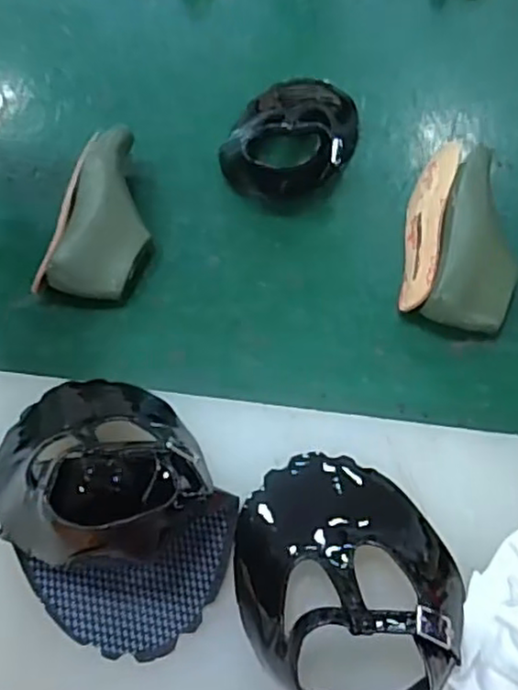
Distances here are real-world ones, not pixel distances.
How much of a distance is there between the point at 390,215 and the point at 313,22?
0.323m

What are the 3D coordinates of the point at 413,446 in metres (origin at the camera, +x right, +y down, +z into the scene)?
(0.115, 0.076, 0.488)

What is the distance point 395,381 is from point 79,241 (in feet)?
1.030

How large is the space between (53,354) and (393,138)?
1.335ft

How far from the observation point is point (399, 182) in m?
0.664

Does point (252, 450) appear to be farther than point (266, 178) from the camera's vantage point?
No

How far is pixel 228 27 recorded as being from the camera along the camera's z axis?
82.4 cm

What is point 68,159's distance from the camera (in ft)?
2.244

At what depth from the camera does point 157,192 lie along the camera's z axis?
0.679 meters

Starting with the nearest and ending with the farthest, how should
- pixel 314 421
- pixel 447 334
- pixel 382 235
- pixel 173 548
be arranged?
pixel 173 548, pixel 314 421, pixel 447 334, pixel 382 235

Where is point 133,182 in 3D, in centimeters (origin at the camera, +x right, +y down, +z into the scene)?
(-12.9, -16.7, 68.5)

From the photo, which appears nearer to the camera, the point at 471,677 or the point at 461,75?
the point at 471,677

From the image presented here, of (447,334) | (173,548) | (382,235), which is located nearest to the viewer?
(173,548)

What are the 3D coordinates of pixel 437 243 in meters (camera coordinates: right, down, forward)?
(0.158, -0.090, 0.577)

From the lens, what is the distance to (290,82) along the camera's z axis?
0.742 m

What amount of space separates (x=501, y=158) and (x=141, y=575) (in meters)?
0.517

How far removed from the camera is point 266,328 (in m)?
0.607

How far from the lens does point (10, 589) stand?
18.41 inches

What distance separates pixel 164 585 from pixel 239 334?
0.234 metres

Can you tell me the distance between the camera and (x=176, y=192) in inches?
26.73

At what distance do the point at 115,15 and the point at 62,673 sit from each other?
30.13 inches

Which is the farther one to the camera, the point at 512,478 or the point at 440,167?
the point at 440,167

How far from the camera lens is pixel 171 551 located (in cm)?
45.6
